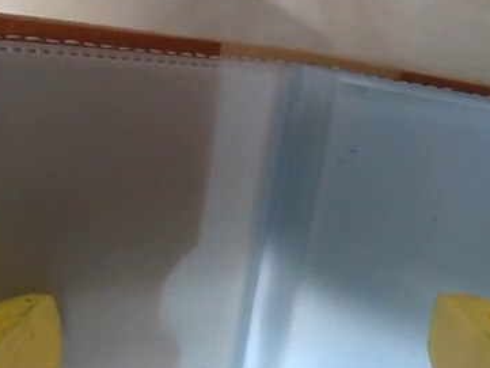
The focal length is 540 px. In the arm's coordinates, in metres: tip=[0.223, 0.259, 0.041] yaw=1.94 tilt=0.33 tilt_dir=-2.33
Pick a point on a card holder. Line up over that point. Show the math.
Card holder: at (246, 231)
Spot straight below the gripper: (259, 266)
Error right in the image ≈ -0.002 m
Error up in the image ≈ 0.008 m
Image right, in the arm's axes = (cos(yaw), sin(yaw)) = (cos(1.94), sin(1.94)) = (-0.361, 0.933)
Image up, in the arm's axes = (-sin(yaw), cos(yaw)) = (-0.933, -0.361)
Move = error right × image right + error up × image up = -0.002 × (-0.361, 0.933) + 0.008 × (-0.933, -0.361) = (-0.007, -0.005) m
Goal = tip + move = (0.223, 0.259) + (-0.007, -0.005) = (0.216, 0.254) m
Distance to move = √((-0.007)² + (-0.005)²) = 0.009 m
Lined up before the move (within 0.02 m)? 0.009 < 0.02, so yes
